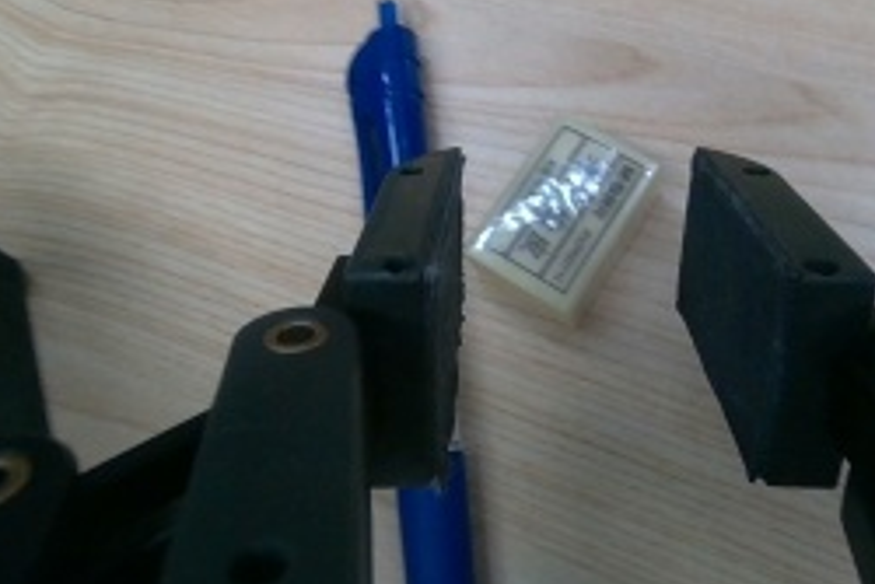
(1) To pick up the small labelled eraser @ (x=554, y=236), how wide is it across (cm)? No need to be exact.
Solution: approximately 2 cm
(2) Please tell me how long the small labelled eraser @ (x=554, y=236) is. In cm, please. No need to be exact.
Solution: approximately 3 cm
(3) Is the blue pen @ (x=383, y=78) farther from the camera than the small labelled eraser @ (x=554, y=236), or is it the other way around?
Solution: the blue pen
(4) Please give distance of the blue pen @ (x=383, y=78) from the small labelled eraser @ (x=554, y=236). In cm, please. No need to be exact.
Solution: approximately 5 cm
